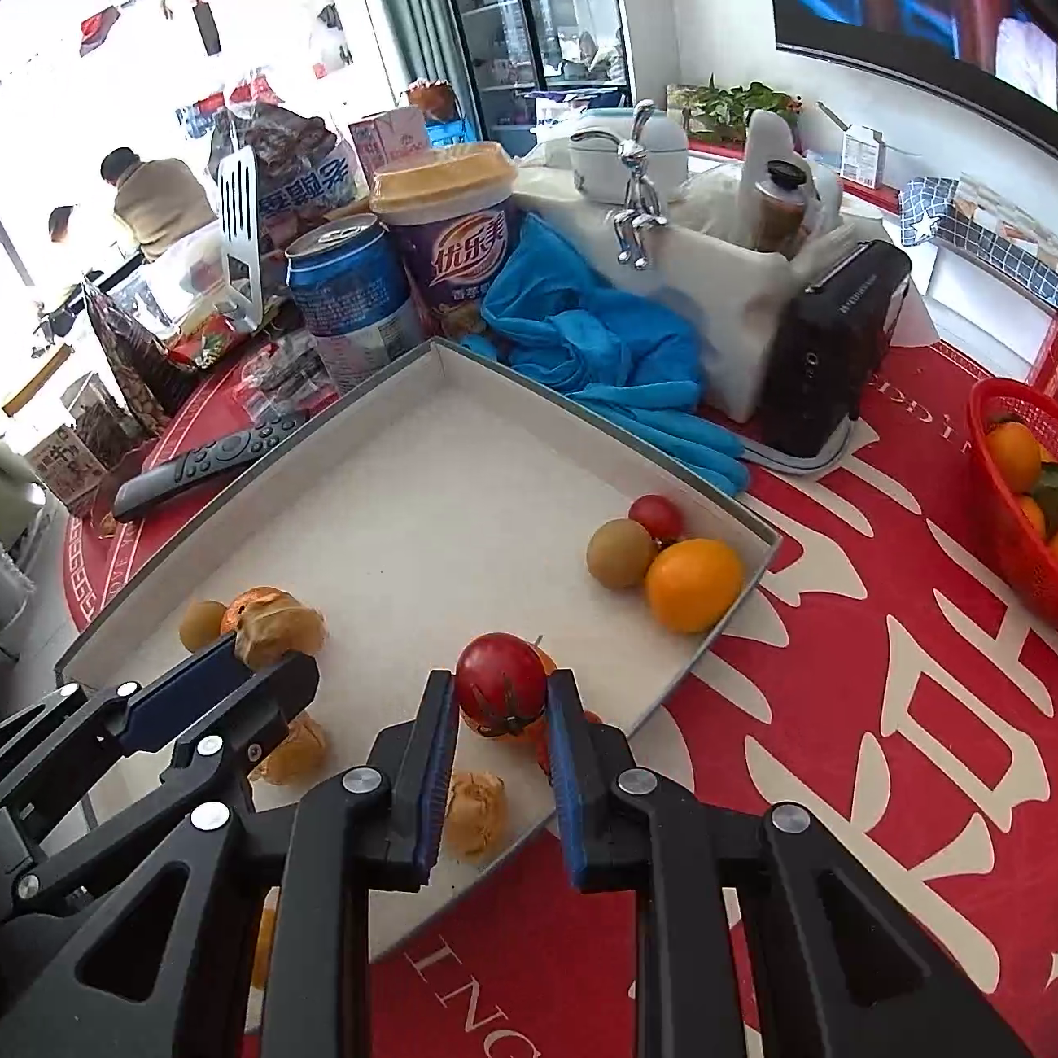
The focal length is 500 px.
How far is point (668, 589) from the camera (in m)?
0.17
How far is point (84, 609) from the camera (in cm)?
35.7
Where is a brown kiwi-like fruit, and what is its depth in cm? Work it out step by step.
Position in the image: (621, 548)
Opposite edges: (603, 585), (636, 522)
Apparent size = sqrt((636 - 603)^2 + (585 - 522)^2) = 71 px
True size ≈ 2.7 cm
Distance = focal length * true size / apparent size = 500 * 2.7 / 71 = 19.0 cm
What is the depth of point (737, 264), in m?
0.17
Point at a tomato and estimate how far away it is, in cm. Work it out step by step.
Position in the image: (499, 670)
Opposite edges: (495, 632), (505, 734)
Apparent size = sqrt((505 - 495)^2 + (734 - 632)^2) = 102 px
True size ≈ 2.5 cm
Distance = focal length * true size / apparent size = 500 * 2.5 / 102 = 12.3 cm
